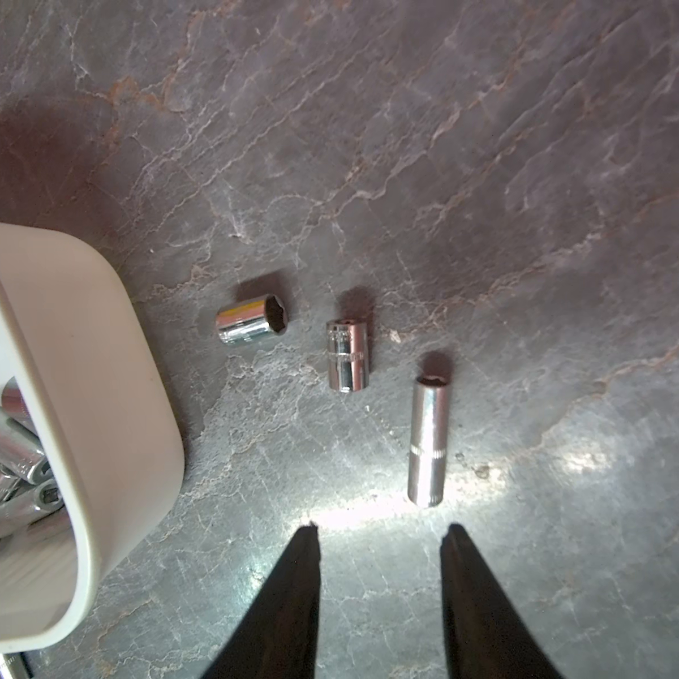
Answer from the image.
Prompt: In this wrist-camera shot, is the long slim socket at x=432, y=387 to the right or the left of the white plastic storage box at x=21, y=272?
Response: right

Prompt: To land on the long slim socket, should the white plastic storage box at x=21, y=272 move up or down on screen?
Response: down

